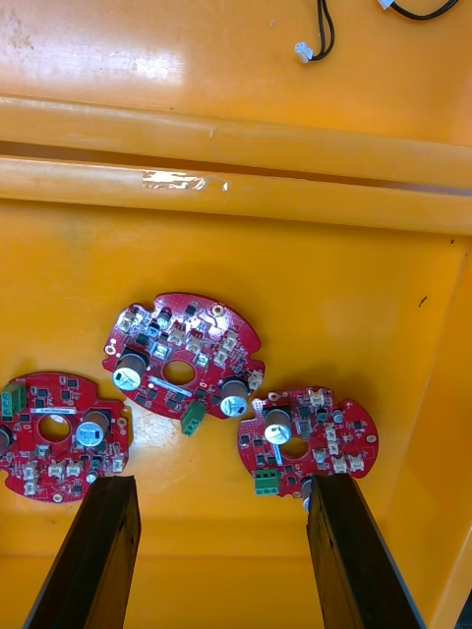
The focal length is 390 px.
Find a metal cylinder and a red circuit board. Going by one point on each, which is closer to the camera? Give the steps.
Metal cylinder: at (130, 371), depth ≈ 21.4 cm
Red circuit board: at (29, 462), depth ≈ 24.6 cm
Depths: 21.4 < 24.6
Closer to the camera: metal cylinder
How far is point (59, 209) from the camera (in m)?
0.204
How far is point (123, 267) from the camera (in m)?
0.217
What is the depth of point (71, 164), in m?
0.137
